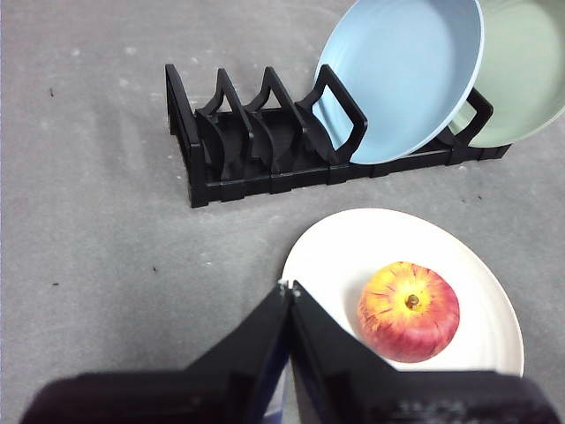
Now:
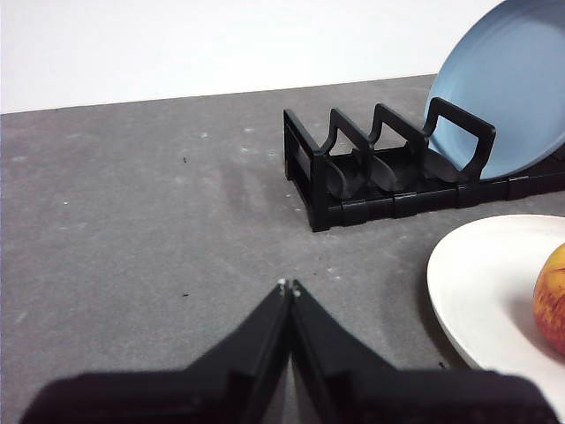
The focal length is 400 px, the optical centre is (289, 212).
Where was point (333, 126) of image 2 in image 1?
[219, 89]
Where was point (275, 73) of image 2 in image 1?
out of view
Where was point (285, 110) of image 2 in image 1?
[167, 66]
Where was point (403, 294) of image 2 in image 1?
[263, 281]
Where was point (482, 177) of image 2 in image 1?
[351, 161]
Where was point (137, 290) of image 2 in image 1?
[3, 278]
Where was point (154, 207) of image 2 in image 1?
[16, 164]
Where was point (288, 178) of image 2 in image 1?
[171, 133]
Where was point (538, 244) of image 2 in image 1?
[380, 234]
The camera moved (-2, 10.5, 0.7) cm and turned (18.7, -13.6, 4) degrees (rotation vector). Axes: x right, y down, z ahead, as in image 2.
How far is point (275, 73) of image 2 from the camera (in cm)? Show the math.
In image 1: out of view, so can't triangulate
Depth ~ 75.6 cm
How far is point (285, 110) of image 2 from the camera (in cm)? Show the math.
In image 1: (167, 66)
Lens distortion: small
Corrected for the turn = (167, 66) rotated by (-18.7, 13.6, -4) degrees = (266, 211)
Parallax in y = 211 - 110 = 101 px
Pixels from centre = 211 - 212 = -1 px
Depth = (focal length * move down - pixels from centre * move ahead) / parallax = (400 * 10.5 - (-1) * 0.7) / 101 = (4200 - (-0.7)) / 101 = 4200.7 / 101 = 41.6 cm
